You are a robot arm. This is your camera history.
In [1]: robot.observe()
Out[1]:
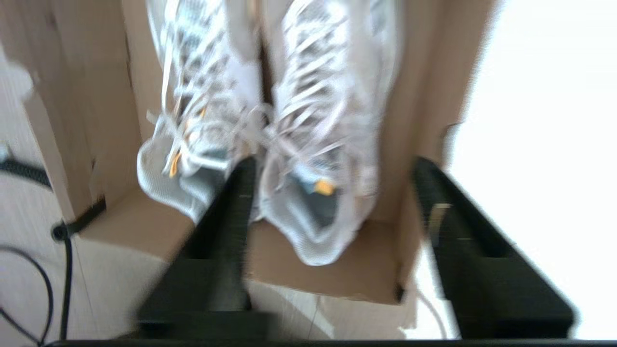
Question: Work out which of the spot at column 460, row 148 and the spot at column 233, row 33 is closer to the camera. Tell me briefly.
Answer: The spot at column 233, row 33, it seems.

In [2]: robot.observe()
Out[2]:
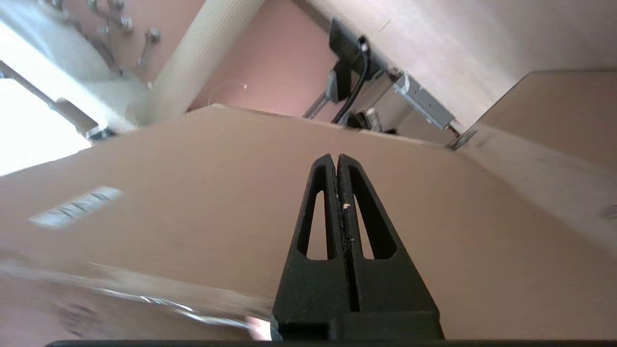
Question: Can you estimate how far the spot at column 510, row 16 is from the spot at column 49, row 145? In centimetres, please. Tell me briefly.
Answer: Roughly 215.4 cm.

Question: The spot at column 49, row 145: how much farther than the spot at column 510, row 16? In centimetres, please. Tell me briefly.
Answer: By about 141.7 cm.

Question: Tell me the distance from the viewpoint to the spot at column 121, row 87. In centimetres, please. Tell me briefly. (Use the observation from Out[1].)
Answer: 33.0 cm, roughly.

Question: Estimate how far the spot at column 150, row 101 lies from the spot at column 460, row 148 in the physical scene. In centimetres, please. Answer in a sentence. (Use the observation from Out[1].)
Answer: My estimate is 34.1 cm.

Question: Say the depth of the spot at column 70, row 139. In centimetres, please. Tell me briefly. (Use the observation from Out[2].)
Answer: About 169.7 cm.

